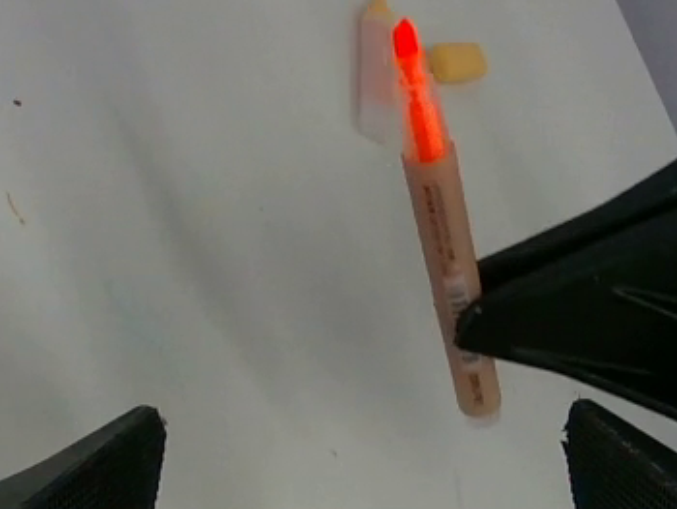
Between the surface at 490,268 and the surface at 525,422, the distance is 27.1 centimeters.
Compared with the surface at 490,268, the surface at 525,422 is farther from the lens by 24.5 centimeters.
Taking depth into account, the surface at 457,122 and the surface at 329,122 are 10.5 centimeters apart.
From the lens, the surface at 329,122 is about 41.0 centimeters away.
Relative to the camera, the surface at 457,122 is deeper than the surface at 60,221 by 17.8 centimeters.
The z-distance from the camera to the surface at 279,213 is 36.8 centimeters.
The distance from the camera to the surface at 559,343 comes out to 17.8 centimeters.
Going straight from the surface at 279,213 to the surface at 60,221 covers 10.5 centimeters.
